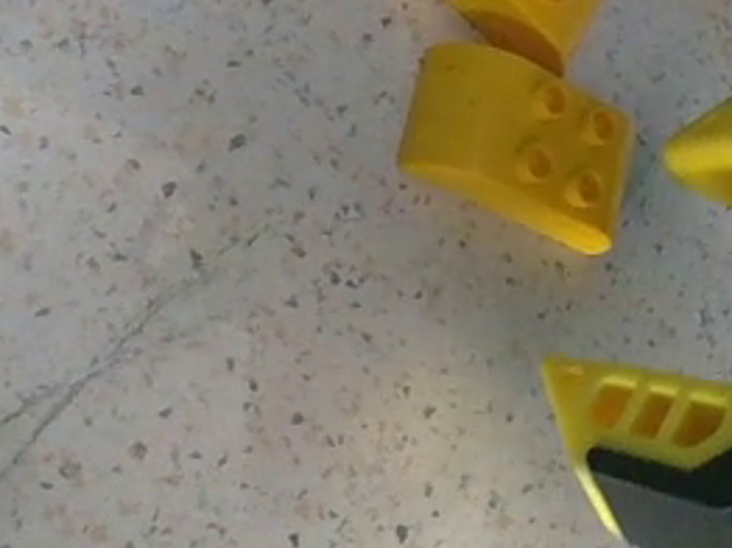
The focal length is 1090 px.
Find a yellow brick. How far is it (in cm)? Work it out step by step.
Position in the image: (504, 135)
Endpoints: (415, 92), (624, 187)
Size in the image = sqrt((624 - 415)^2 + (187 - 92)^2) = 230 px
Real size: about 5.7 cm
Distance from the camera = focal length * real size / size in the image = 1090 * 5.7 / 230 = 27.0 cm
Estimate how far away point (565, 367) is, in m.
0.241
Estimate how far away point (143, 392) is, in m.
0.221
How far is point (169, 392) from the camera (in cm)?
22.4
